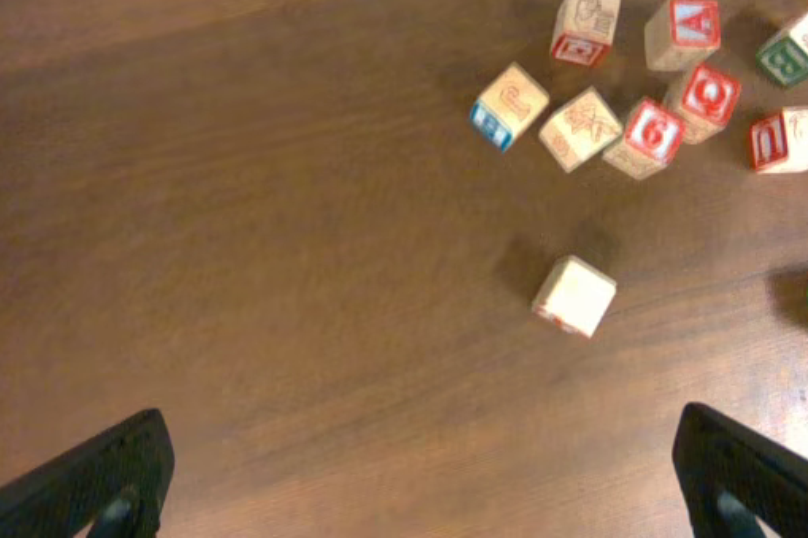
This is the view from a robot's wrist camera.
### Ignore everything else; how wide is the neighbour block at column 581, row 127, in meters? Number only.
0.040

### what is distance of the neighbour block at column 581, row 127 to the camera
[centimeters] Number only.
30.1

